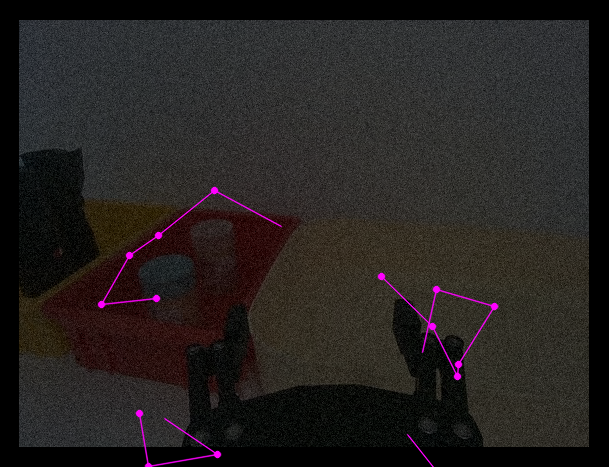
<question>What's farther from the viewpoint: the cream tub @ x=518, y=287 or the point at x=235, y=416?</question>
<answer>cream tub @ x=518, y=287</answer>
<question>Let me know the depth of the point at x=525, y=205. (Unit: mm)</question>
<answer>473</answer>
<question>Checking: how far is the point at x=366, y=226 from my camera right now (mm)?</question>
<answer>446</answer>
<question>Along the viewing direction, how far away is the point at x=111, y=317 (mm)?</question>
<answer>283</answer>
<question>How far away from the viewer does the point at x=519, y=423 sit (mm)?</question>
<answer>203</answer>
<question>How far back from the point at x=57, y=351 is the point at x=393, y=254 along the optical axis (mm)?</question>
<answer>121</answer>
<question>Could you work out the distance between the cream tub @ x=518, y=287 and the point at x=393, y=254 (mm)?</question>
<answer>156</answer>
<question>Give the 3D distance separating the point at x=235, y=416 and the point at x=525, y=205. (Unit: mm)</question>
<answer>499</answer>
